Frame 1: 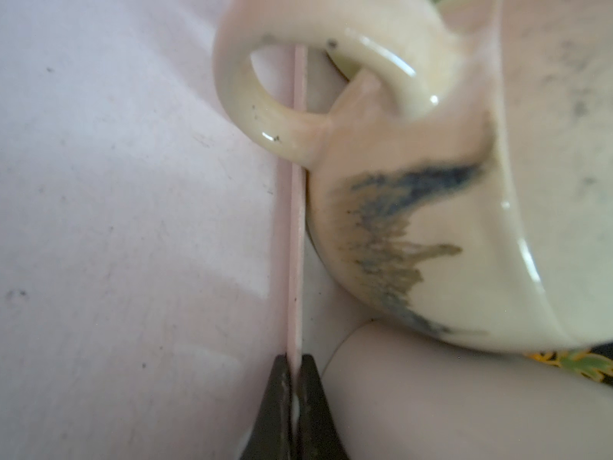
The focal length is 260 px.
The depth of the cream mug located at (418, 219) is 6.2cm.
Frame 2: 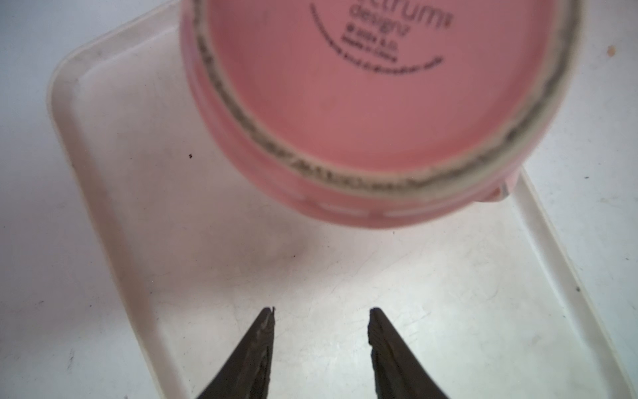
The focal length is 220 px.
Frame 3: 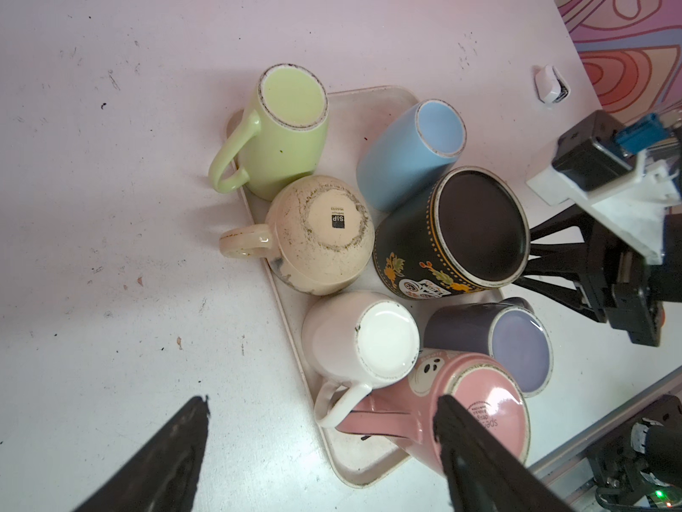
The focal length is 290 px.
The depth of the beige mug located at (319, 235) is 22.1cm.
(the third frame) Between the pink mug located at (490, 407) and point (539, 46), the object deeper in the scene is point (539, 46).
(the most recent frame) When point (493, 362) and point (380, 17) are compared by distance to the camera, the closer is point (493, 362).
